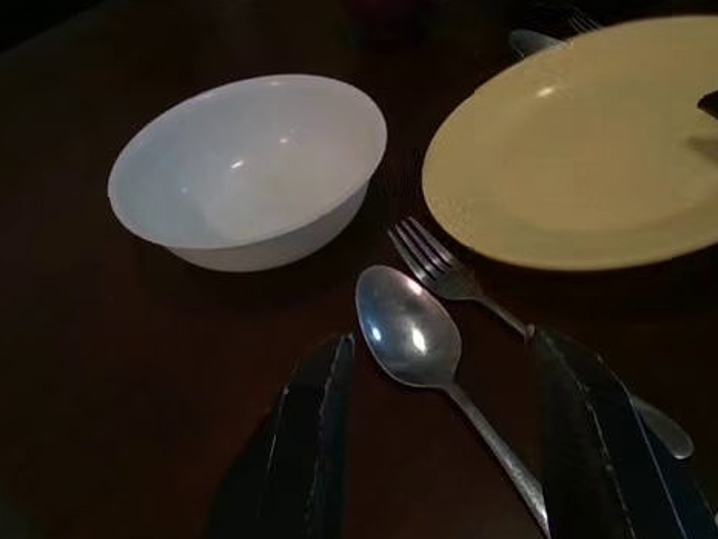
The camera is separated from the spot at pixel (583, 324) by 0.282 metres.
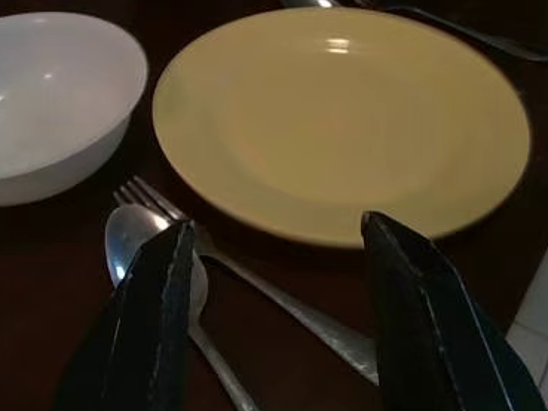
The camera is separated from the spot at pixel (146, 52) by 0.410 metres.
